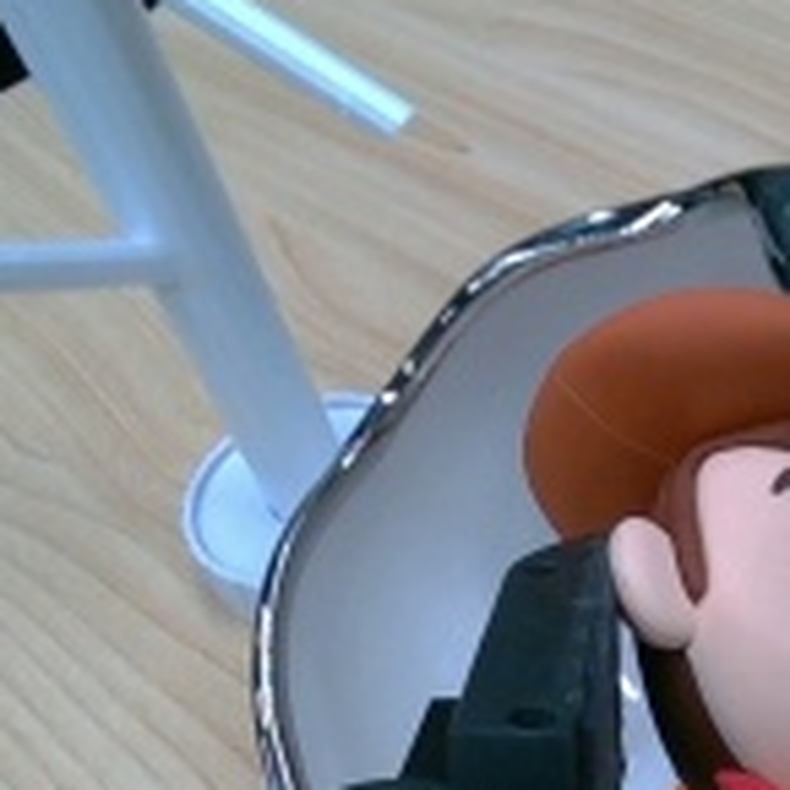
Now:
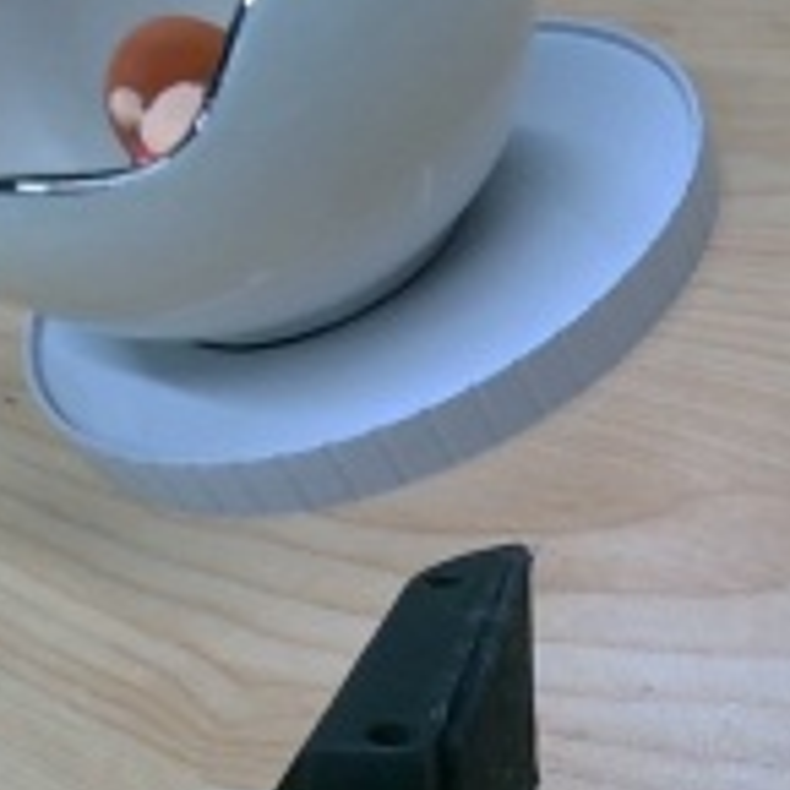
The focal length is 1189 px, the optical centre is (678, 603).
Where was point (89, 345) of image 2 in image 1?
out of view
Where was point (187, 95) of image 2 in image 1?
out of view
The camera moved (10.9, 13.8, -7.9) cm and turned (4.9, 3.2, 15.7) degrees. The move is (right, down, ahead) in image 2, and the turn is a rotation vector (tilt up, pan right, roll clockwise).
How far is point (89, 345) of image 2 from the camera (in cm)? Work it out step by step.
Same point in image 1: out of view, so can't triangulate
Depth ≈ 27.1 cm
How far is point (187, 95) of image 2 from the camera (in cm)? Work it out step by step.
Same point in image 1: out of view, so can't triangulate
Depth ≈ 23.5 cm
